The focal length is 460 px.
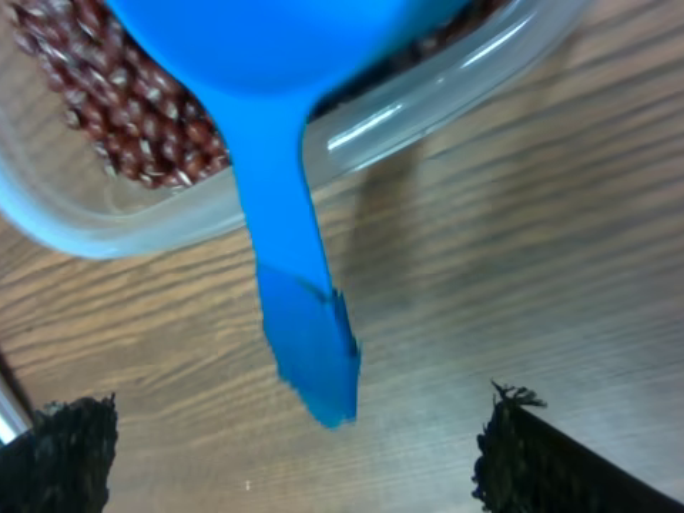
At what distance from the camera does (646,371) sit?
164 millimetres

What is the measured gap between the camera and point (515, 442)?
0.09m

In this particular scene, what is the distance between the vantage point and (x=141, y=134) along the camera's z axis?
129 mm

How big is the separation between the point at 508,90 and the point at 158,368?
0.616ft

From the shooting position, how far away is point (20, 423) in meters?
0.24

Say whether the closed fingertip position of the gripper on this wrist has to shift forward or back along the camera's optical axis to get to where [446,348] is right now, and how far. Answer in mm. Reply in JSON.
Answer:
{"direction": "forward", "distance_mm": 84}

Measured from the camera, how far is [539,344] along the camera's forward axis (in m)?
0.17

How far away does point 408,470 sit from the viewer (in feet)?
0.65

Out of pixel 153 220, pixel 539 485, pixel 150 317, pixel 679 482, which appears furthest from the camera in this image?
pixel 150 317

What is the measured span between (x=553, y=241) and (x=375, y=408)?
0.10m

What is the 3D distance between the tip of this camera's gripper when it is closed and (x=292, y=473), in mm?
139

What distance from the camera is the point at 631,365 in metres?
0.16

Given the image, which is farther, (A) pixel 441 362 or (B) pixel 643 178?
(A) pixel 441 362

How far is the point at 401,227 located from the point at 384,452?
0.10 meters

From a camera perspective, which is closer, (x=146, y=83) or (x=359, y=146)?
(x=359, y=146)

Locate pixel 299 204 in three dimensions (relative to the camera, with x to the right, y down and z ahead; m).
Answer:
(-0.008, -0.010, 0.088)

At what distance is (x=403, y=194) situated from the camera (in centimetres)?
16.5

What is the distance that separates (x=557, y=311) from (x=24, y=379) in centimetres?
26.6

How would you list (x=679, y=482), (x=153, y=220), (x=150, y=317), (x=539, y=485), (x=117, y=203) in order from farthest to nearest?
(x=150, y=317)
(x=679, y=482)
(x=117, y=203)
(x=153, y=220)
(x=539, y=485)

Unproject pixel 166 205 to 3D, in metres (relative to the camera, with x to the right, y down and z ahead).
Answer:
(-0.044, -0.013, 0.111)

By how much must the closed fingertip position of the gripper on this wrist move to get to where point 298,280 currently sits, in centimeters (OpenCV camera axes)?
(-0.1, -2.9, 0.2)

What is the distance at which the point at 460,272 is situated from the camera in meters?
0.17

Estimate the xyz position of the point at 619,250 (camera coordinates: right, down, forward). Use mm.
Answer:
(88, -2, 155)

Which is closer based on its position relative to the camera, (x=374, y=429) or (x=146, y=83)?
(x=146, y=83)

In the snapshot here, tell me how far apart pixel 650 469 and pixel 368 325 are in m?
0.11

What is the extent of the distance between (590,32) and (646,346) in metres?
0.10

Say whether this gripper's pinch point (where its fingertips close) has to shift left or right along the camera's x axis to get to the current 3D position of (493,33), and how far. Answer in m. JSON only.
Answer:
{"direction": "right", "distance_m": 0.034}
